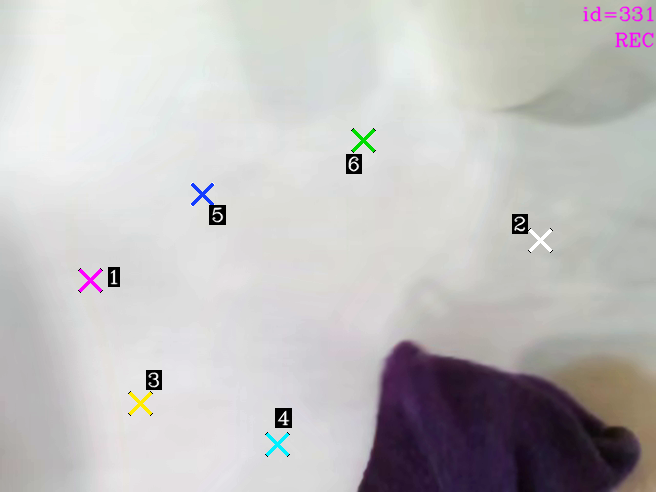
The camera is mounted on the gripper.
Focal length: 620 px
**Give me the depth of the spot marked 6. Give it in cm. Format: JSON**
{"value_cm": 21.2}

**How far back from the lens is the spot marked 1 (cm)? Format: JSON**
{"value_cm": 20.4}

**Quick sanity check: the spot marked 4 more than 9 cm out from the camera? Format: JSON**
{"value": true}

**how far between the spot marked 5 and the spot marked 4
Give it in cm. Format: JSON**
{"value_cm": 8.5}

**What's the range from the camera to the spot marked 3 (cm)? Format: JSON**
{"value_cm": 19.6}

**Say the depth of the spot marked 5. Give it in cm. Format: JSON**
{"value_cm": 20.9}

